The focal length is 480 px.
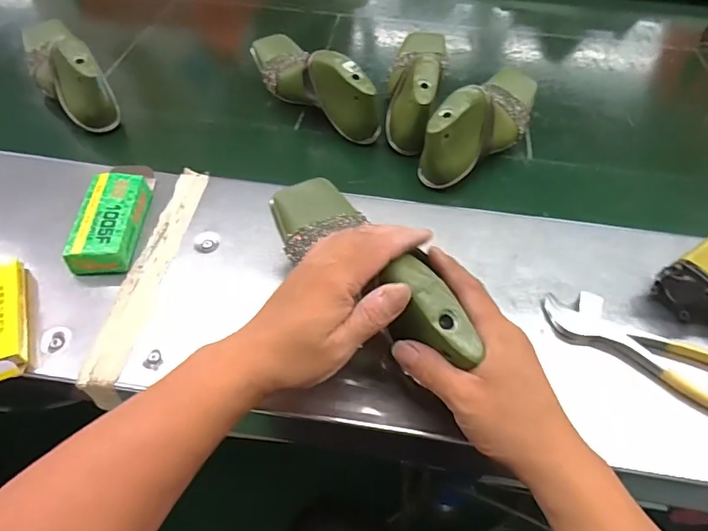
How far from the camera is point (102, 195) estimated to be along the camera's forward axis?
1.491 ft

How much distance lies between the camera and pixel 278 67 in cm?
64.2

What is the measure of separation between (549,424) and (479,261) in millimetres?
196

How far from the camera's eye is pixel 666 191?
656 mm

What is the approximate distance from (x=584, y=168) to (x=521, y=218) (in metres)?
0.20

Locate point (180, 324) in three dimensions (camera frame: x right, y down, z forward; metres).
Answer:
(-0.149, 0.051, 0.410)

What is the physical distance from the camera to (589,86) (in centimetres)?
73.4

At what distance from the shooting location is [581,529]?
0.904ft

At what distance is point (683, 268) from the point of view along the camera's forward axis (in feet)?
1.35

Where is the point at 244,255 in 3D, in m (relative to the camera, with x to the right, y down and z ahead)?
(-0.106, -0.009, 0.461)

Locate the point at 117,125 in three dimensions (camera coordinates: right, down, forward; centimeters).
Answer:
(-31.3, -18.5, 62.9)

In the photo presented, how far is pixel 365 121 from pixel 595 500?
1.515ft

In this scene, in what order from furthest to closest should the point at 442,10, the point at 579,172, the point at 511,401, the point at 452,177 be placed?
the point at 442,10, the point at 579,172, the point at 452,177, the point at 511,401

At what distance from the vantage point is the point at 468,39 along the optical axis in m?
0.82

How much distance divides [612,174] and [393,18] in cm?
48.2

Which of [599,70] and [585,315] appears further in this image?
[599,70]

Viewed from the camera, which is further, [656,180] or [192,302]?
[656,180]

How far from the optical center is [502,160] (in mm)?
610

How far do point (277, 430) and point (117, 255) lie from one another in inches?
11.94

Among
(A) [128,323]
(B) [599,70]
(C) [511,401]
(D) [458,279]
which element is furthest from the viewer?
(B) [599,70]

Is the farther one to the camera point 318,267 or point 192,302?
point 192,302

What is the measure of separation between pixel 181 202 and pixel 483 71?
0.51 metres

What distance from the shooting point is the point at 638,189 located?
651 millimetres
